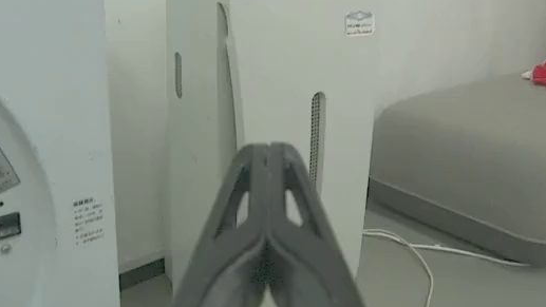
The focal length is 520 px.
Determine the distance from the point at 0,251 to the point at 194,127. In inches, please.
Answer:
18.0 inches
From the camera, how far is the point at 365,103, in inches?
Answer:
37.5 inches
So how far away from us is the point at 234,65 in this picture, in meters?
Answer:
0.774 meters
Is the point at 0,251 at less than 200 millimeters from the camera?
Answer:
No
